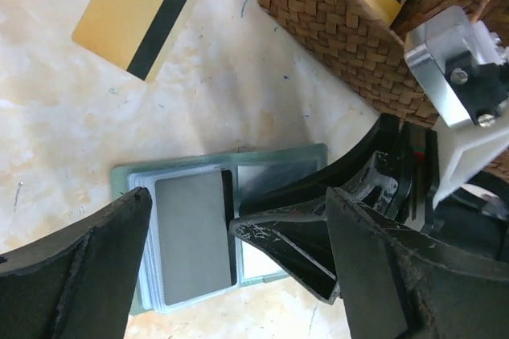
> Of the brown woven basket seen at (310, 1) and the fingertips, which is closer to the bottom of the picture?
The fingertips.
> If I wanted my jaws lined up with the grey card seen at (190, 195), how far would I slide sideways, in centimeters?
3.2 cm left.
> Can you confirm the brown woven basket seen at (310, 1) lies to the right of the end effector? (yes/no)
Yes.
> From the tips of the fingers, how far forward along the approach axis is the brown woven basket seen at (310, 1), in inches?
4.8 in.
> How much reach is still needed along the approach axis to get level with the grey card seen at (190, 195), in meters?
0.050 m.
